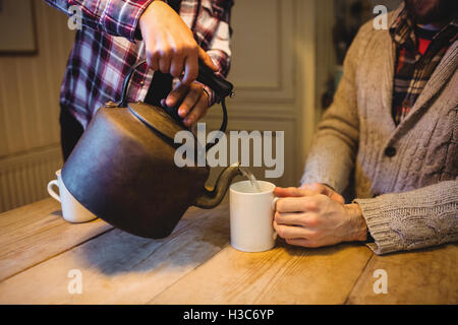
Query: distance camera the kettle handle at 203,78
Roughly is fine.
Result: about 922 mm
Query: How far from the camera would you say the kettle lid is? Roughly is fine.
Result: about 856 mm
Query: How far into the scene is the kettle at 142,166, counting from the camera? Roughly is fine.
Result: about 819 mm
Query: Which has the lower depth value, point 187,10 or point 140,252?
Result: point 140,252
